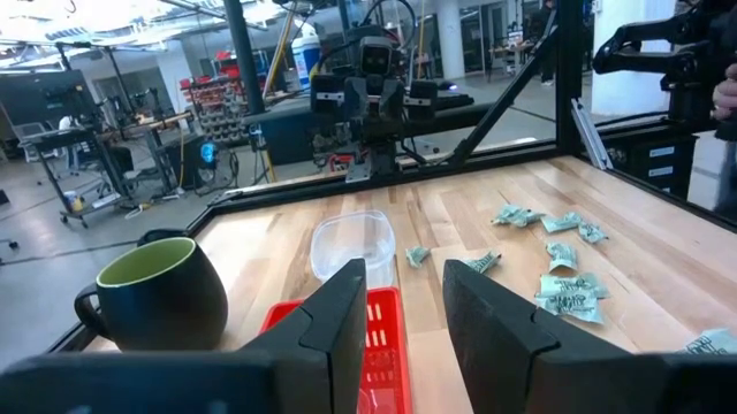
Could you work out the distance between the spot at pixel (80, 122) and the spot at pixel (590, 183)? In metres, please. -> 3.9 m
the depth at the spot at pixel (73, 131)? In metres, please. -> 3.1 m
What distance is there between the spot at pixel (73, 131) and the spot at pixel (561, 40)? In metres, please. -> 3.7 m
What's the spatial distance between the spot at pixel (184, 63) and the spot at pixel (435, 309)? In metres, please. -> 3.7 m
